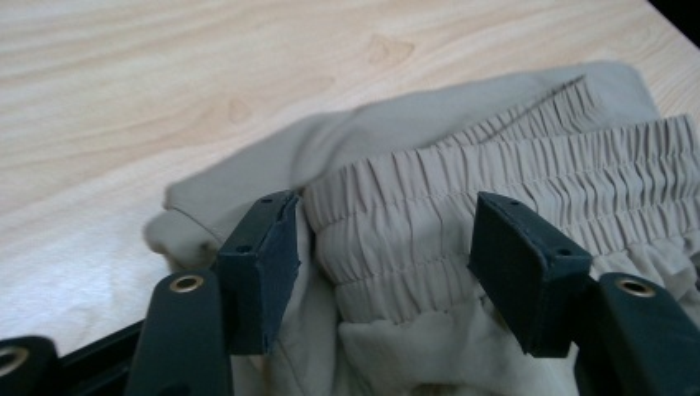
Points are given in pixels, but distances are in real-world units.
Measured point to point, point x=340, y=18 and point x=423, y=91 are 0.072 m apart.
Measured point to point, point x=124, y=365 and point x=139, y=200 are 0.102 m apart.
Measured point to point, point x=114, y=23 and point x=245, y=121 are 0.085 m apart.
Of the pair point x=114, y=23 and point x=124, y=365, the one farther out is point x=114, y=23.
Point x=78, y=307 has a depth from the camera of 0.128 m.
